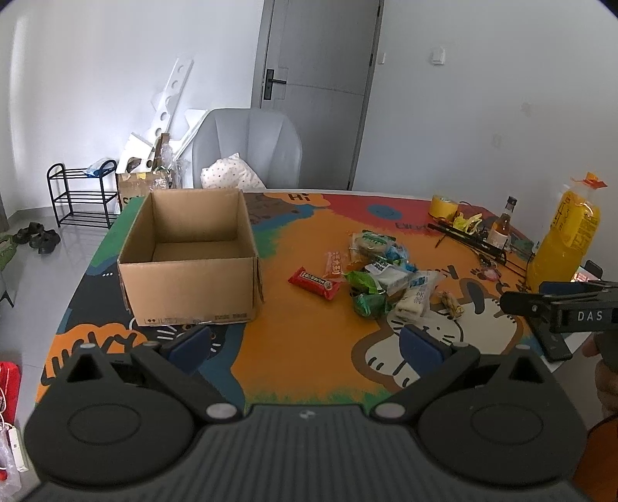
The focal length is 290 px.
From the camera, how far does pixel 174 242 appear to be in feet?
1.515

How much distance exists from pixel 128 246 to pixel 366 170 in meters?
2.019

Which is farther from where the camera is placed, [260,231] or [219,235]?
[260,231]

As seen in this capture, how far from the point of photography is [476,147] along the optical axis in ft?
3.317

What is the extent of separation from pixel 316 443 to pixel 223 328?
31.3 centimetres

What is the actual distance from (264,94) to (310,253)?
5.800 feet

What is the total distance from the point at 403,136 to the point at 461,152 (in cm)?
53.5

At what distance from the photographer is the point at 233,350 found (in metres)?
0.315

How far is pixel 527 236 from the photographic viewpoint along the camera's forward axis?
31.50 inches

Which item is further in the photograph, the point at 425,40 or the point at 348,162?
the point at 348,162

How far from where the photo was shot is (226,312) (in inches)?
12.85

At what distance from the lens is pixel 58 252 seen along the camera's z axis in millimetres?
1474

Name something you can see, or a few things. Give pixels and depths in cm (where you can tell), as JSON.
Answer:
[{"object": "tall orange bag", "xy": [564, 236]}, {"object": "red bar", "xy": [315, 284], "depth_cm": 41.0}]

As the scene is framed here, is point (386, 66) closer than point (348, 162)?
Yes

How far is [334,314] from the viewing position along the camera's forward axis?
38.7cm

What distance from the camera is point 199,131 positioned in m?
1.063

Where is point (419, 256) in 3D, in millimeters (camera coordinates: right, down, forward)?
(227, -4, 549)

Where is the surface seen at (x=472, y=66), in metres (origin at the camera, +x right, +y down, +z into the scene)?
(0.742, -0.860, 0.910)
